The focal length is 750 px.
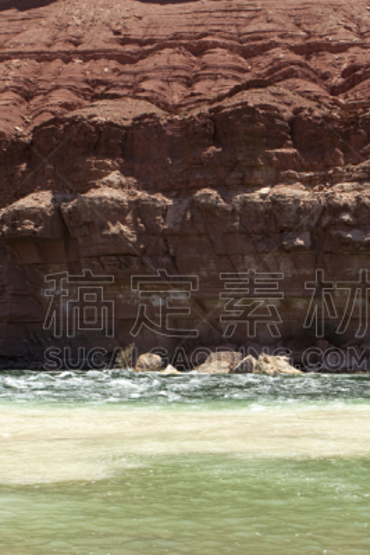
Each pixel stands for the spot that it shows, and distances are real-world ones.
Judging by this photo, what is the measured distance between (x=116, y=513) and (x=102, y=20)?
56.4 metres

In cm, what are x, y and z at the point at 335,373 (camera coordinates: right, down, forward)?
(542, 345, 2652)

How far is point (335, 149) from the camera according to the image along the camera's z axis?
32264 mm

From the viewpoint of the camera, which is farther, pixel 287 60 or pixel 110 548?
pixel 287 60

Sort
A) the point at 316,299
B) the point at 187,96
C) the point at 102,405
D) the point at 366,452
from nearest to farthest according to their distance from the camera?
the point at 366,452 < the point at 102,405 < the point at 316,299 < the point at 187,96

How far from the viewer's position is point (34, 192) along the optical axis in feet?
113

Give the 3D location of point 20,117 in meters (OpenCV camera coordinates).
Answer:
(-10.28, -9.94, 47.73)

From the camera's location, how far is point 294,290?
99.1 ft

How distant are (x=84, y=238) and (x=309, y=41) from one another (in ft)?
83.7

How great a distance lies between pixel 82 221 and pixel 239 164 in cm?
709

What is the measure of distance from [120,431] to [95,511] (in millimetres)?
5394

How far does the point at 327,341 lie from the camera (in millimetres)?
29913

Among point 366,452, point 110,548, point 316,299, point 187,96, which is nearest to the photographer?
point 110,548

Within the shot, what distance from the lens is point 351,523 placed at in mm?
5249

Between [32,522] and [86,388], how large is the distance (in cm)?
1575

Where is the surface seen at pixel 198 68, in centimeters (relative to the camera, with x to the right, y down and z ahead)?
(84, -1290, 4727)

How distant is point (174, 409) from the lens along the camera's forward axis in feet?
49.2

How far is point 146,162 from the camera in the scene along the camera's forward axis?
112ft

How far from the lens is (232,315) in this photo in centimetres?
3078

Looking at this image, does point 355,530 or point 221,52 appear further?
point 221,52

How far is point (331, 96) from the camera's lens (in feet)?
127

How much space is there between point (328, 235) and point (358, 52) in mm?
22166

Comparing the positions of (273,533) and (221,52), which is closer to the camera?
(273,533)
